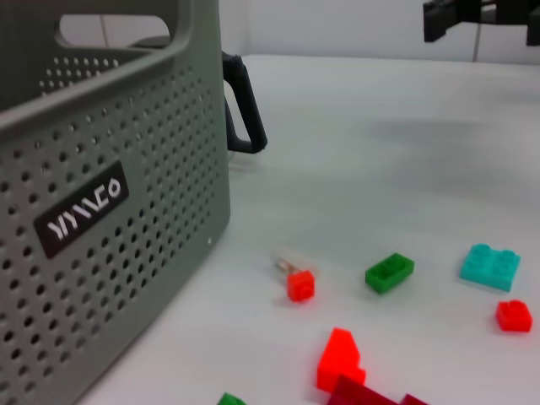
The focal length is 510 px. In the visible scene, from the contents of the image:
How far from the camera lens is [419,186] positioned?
46.1 centimetres

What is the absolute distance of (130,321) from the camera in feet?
0.947

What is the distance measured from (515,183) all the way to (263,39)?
594 mm

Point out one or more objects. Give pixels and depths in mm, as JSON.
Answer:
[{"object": "jug handle", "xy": [243, 105], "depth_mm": 469}]

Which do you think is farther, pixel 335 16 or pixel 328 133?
pixel 335 16

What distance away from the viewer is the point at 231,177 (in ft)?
1.643

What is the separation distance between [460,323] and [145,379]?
185mm

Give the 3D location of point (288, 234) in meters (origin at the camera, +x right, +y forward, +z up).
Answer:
(0.019, 0.403, -0.023)

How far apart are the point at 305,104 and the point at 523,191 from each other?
1.031ft

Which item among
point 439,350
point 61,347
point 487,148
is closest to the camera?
point 61,347

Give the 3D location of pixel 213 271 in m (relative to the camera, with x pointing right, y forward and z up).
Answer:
(-0.037, 0.368, -0.047)

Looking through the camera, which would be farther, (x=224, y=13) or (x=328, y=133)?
(x=224, y=13)

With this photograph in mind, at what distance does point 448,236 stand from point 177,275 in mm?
203

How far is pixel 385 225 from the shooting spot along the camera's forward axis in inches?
16.01

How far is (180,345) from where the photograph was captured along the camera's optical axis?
1.004 ft

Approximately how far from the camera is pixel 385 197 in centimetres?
44.8

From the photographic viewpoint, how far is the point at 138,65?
25.4 centimetres

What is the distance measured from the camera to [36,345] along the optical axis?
22.9cm
